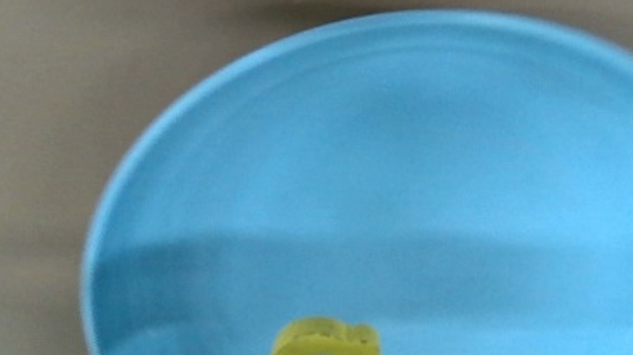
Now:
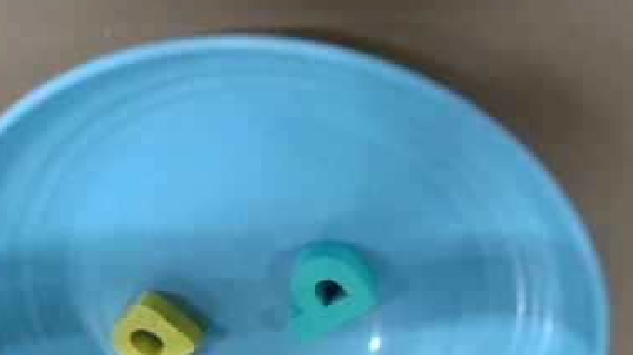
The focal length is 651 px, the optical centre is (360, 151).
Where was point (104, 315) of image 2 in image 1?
[249, 304]
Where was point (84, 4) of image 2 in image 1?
out of view
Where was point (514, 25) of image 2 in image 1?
out of view
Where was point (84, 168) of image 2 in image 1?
[254, 153]
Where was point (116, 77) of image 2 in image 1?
[309, 62]
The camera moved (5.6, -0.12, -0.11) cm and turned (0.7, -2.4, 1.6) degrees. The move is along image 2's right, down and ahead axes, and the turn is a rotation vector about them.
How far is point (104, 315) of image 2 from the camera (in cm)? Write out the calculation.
In image 1: (249, 304)
Lens distortion: small
With the camera's turn undone = (249, 304) rotated by (-0.7, 2.4, -1.6) degrees = (281, 314)
Parallax in x = 281 - 104 = 177 px
Pixels from centre = 281 - 360 = -79 px
Depth = (focal length * move right - pixels from centre * move ahead) / parallax = (651 * 5.6 - (-79) * (-0.11)) / 177 = (3645.6 - 8.69) / 177 = 3636.91 / 177 = 20.5 cm
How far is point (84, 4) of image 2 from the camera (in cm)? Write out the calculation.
In image 1: out of view, so can't triangulate
Depth by eye: about 17.1 cm
